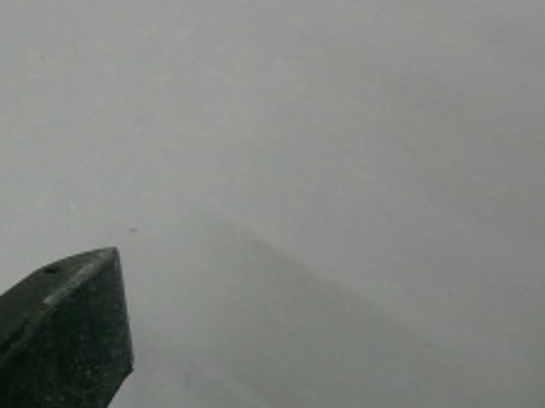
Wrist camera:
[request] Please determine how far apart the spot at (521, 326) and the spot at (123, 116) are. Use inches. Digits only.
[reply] 4.3
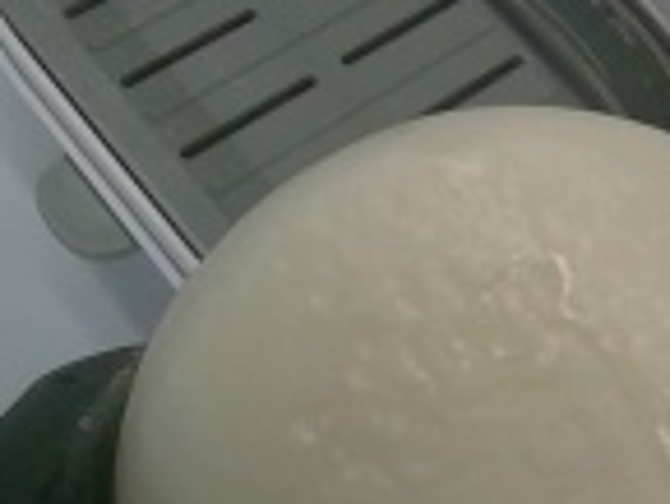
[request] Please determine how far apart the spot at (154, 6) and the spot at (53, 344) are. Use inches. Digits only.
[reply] 2.7
